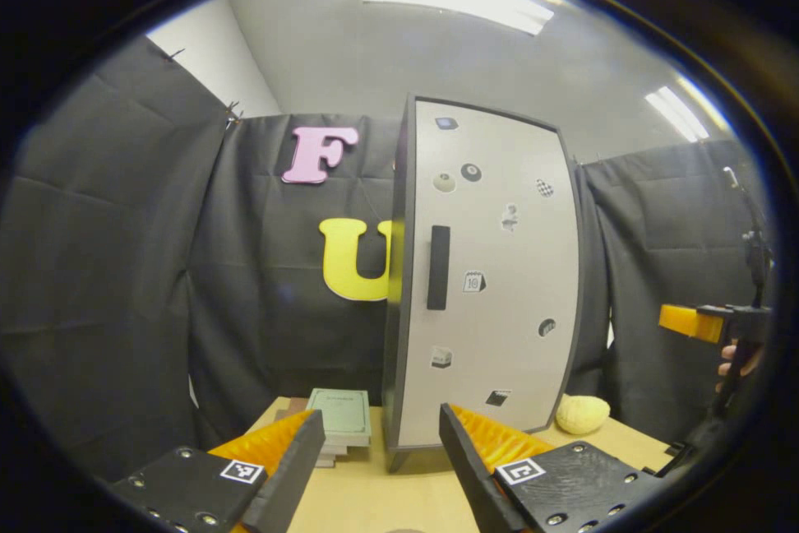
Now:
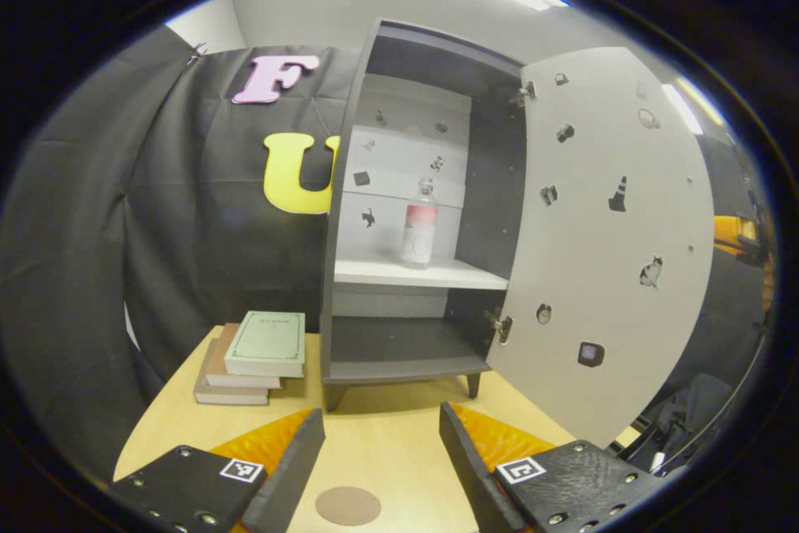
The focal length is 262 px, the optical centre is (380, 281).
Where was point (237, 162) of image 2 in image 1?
[295, 247]
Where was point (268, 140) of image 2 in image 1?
[323, 226]
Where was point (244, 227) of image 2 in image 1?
[308, 310]
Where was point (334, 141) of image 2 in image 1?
[385, 227]
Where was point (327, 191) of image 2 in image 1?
[384, 278]
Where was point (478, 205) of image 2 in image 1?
hidden
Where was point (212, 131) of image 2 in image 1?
[267, 218]
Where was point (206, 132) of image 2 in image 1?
[262, 219]
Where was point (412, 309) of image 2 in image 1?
hidden
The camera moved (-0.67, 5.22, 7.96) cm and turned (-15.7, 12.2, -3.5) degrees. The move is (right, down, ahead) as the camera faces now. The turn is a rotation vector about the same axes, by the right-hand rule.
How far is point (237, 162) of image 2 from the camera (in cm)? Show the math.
Same point in image 1: (295, 247)
Lens distortion: too large to triangulate
Estimated depth ≈ 68.0 cm
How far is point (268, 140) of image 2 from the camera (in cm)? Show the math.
Same point in image 1: (323, 226)
Lens distortion: too large to triangulate
Estimated depth ≈ 68.4 cm
